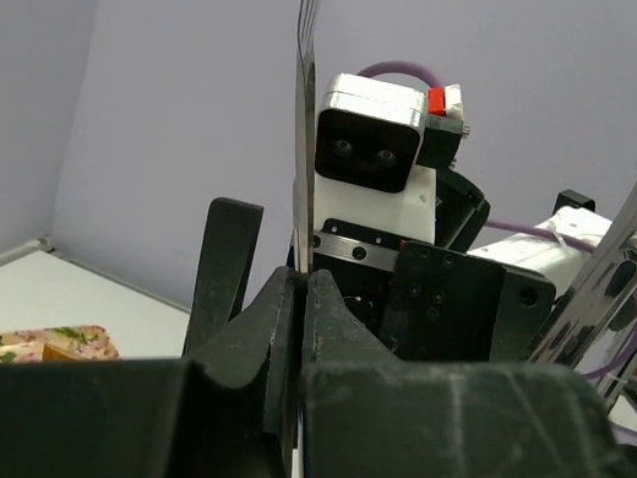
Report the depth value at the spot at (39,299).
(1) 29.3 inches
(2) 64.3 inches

(1) 29.3 inches

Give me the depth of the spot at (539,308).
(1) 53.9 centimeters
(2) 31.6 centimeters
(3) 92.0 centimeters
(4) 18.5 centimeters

(4) 18.5 centimeters

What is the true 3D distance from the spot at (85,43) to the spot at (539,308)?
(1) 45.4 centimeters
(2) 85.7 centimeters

(2) 85.7 centimeters

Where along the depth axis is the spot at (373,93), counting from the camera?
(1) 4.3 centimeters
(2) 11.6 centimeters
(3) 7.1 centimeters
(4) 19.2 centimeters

(4) 19.2 centimeters

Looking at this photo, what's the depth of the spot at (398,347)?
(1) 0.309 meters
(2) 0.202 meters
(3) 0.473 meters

(2) 0.202 meters

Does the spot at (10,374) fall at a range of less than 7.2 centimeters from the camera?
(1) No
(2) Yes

(2) Yes

